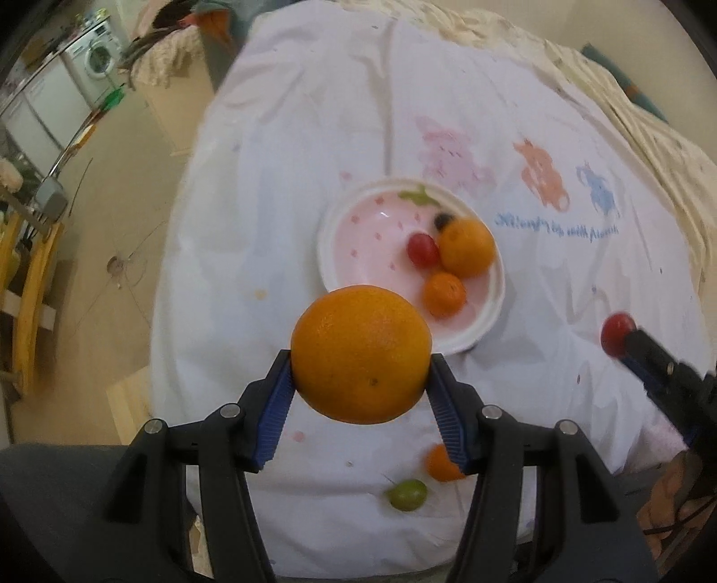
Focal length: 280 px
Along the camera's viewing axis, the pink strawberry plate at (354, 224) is 28.2 cm out.
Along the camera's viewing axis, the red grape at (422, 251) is 26.7 cm out.
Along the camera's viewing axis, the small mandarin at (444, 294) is 24.4 cm out.
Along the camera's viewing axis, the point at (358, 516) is 17.5 cm out.
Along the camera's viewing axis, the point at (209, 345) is 20.7 cm out.
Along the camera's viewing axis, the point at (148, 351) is 66.6 cm out.
